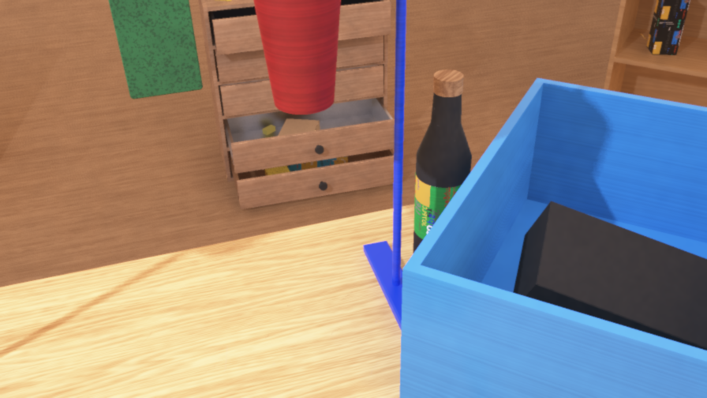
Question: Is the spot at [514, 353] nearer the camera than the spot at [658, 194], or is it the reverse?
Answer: The nearer one is the spot at [514, 353].

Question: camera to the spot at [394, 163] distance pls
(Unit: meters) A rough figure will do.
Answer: It's about 0.69 m away.

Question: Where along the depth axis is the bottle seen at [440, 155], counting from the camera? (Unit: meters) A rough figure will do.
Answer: It's roughly 0.73 m from the lens.

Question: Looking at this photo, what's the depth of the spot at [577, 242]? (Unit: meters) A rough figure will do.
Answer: Estimated at 0.64 m.

